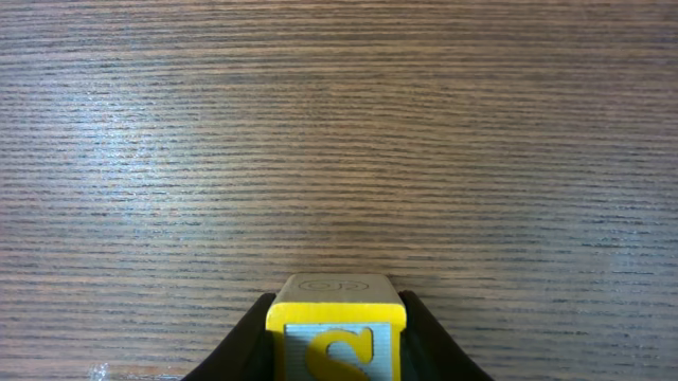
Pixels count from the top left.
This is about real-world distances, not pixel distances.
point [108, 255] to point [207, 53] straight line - 3 inches
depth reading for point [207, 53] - 4 inches
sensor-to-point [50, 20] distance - 4 inches
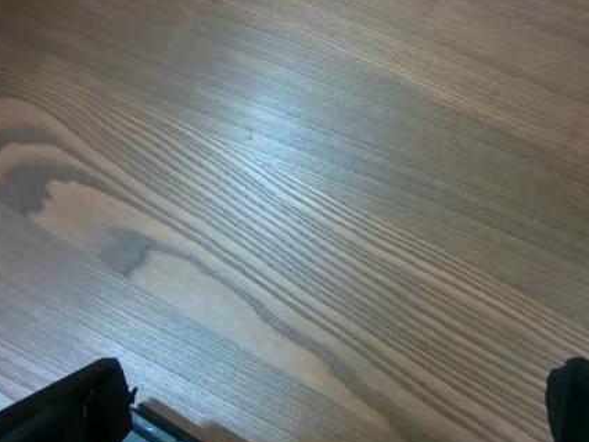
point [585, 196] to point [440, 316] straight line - 6 inches
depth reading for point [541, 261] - 14 inches
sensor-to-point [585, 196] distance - 14 inches
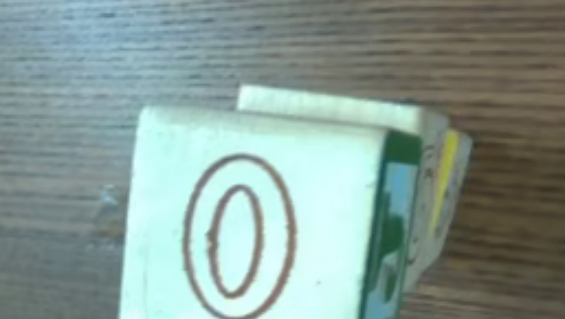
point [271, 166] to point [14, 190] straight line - 6 inches
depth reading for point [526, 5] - 6 inches
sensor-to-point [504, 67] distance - 6 inches
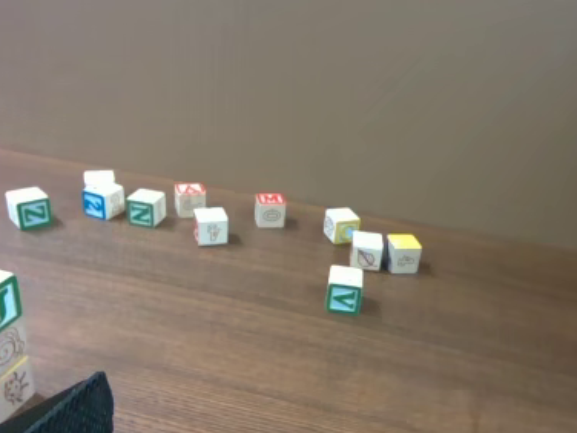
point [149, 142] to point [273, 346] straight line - 15 inches
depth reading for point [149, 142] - 27 inches
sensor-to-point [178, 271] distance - 19 inches
